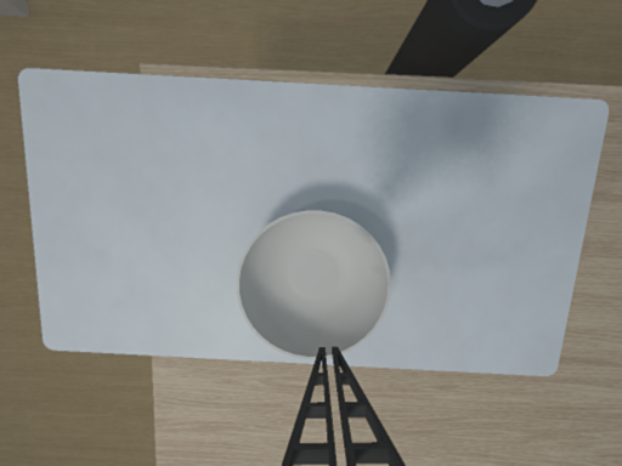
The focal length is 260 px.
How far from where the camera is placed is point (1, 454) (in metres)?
1.421

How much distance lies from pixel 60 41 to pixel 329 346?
172.0 centimetres

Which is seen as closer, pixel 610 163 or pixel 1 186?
pixel 610 163

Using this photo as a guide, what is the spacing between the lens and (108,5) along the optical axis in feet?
3.651

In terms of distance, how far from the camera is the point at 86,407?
1378 millimetres

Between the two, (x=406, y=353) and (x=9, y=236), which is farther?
(x=9, y=236)

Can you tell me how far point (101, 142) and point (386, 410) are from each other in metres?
0.457

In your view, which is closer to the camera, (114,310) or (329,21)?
(114,310)

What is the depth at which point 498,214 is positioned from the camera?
0.936 ft

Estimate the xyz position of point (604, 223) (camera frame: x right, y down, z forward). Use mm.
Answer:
(329, -10, 288)

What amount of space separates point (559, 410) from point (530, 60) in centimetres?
144.0

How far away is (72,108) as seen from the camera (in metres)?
0.273

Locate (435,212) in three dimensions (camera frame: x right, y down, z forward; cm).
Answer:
(13.9, -2.2, 28.5)

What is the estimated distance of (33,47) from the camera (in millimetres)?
1138

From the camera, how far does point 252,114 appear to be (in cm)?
27.2

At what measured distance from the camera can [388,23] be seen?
43.95 inches

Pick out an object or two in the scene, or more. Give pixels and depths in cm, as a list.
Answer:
- bowl [314, 284]: 29.3 cm

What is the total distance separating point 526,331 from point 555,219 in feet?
0.444
